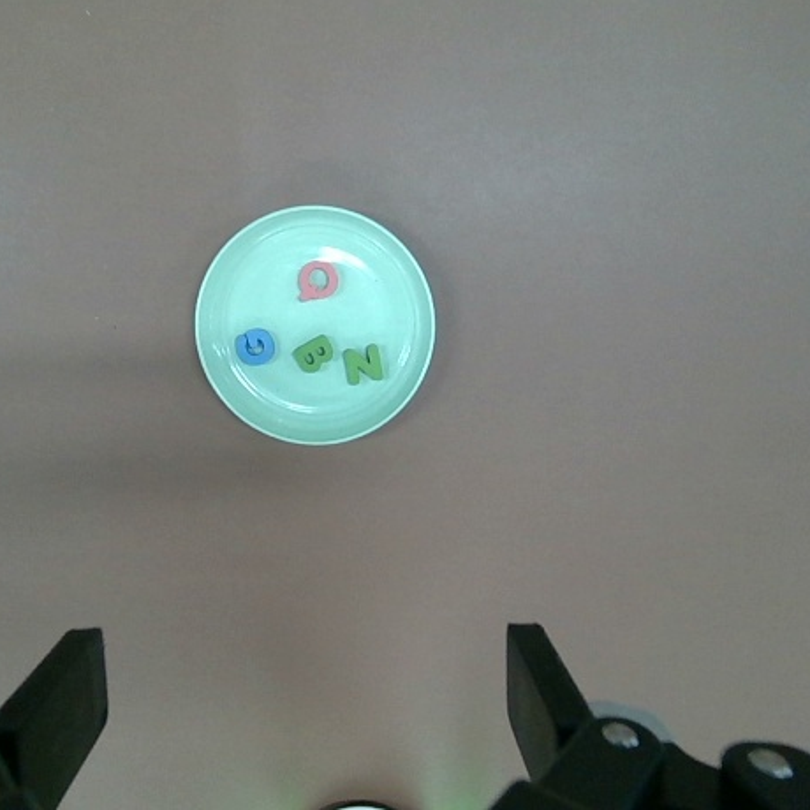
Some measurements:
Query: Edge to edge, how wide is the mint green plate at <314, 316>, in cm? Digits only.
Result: 19.7
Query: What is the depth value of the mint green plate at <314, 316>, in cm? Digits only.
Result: 58.2
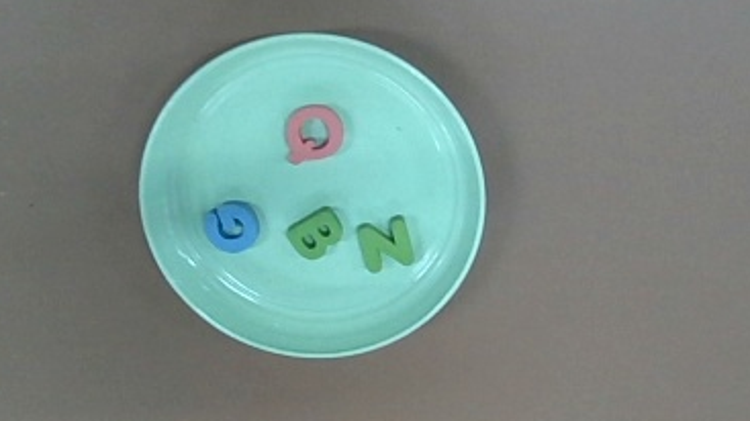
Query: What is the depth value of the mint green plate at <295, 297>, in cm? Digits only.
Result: 49.7
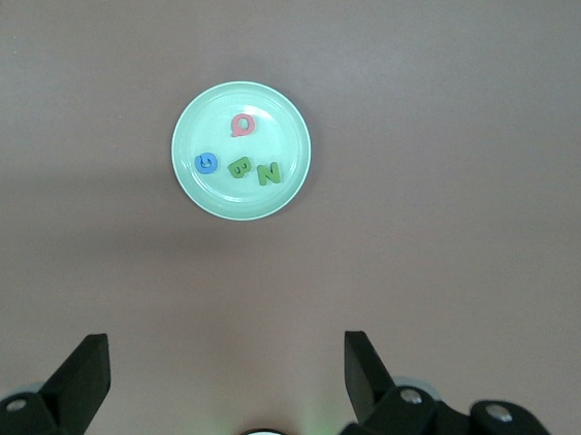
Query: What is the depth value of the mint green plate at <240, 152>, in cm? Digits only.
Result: 58.9
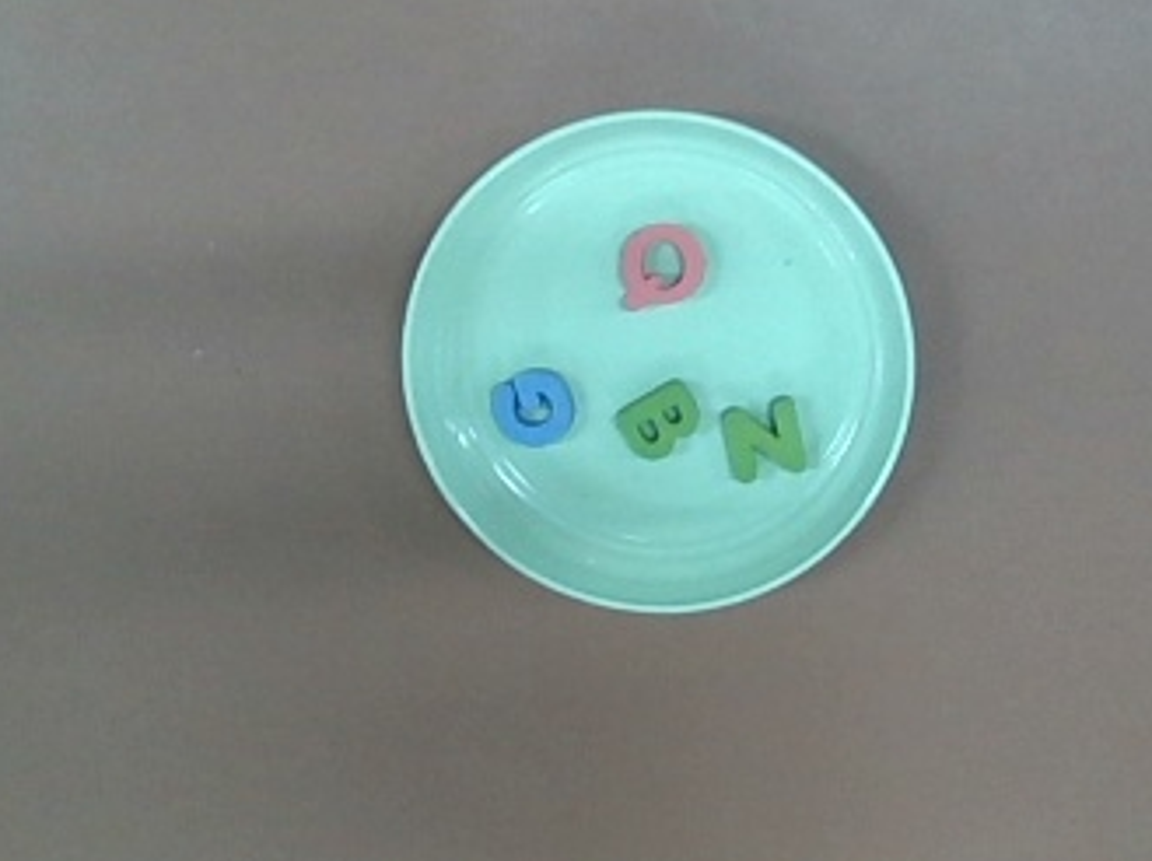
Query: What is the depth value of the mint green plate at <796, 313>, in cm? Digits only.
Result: 53.9
